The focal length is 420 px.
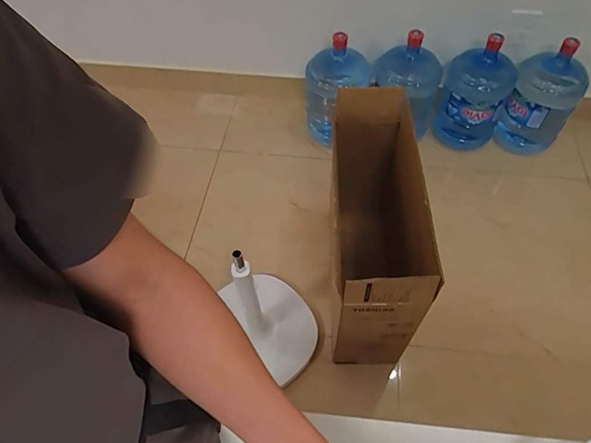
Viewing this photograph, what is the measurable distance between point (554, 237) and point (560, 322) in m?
0.367

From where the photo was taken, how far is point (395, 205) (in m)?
1.347

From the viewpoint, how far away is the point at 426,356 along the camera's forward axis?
1.377 metres

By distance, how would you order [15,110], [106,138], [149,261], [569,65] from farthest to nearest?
[569,65]
[149,261]
[106,138]
[15,110]

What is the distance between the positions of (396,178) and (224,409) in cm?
104.3

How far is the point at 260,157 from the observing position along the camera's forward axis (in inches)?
73.20

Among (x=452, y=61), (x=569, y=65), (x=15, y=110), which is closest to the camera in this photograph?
(x=15, y=110)

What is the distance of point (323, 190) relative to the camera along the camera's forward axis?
173.4cm

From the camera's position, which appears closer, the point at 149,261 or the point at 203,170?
the point at 149,261

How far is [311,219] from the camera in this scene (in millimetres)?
1737

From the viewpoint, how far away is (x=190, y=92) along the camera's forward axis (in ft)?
6.743

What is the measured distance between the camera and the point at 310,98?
173.4 cm

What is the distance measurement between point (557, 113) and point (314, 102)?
0.944m

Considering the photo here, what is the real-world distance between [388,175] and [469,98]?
0.569 m

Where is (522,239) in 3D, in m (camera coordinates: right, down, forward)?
(0.906, 0.071, 1.649)

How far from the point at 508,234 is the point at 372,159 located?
0.725 metres

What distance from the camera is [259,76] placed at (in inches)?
78.39

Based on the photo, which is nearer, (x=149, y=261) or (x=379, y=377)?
(x=149, y=261)

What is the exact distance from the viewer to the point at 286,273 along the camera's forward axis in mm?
1844

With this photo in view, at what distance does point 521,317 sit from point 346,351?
0.663m

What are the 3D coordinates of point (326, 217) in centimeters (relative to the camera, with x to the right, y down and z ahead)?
(12.7, -1.8, 170.9)

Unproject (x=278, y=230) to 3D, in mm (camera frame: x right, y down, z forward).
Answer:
(-73, 36, 1824)

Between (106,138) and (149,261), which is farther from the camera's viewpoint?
(149,261)
